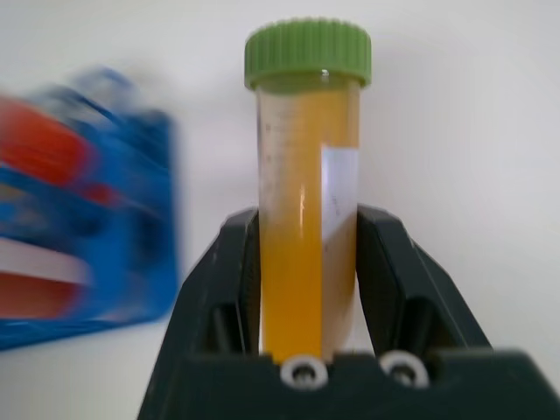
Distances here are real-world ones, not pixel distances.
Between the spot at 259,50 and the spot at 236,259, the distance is 1.9 in.
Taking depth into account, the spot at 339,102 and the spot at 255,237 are 1.5 in apart.
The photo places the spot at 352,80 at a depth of 3.3 in.
